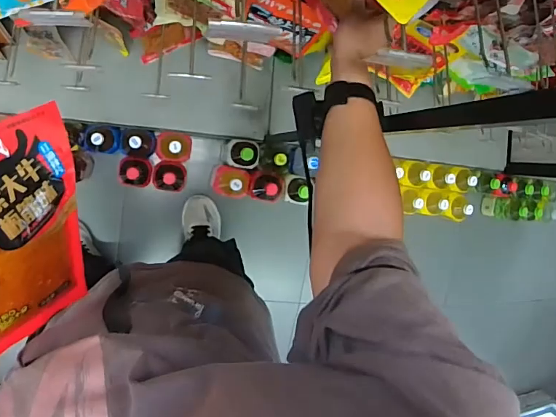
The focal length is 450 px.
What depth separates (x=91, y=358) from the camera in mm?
324

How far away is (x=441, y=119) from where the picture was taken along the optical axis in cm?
51.6

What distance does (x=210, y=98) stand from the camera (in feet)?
4.000

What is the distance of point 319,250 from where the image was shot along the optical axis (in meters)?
0.423

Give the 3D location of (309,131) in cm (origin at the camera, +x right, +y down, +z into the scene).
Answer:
(4.0, -9.2, 54.6)

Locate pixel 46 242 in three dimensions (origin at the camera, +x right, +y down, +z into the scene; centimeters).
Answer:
(-23.4, 3.9, 41.4)

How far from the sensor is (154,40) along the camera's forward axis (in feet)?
3.534

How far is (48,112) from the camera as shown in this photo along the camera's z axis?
0.371 metres

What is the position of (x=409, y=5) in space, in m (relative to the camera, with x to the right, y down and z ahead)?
(0.140, -0.180, 0.388)

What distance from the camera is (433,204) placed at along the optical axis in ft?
4.679

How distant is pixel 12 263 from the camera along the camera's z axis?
37.9 centimetres

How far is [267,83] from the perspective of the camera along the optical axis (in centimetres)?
124.6
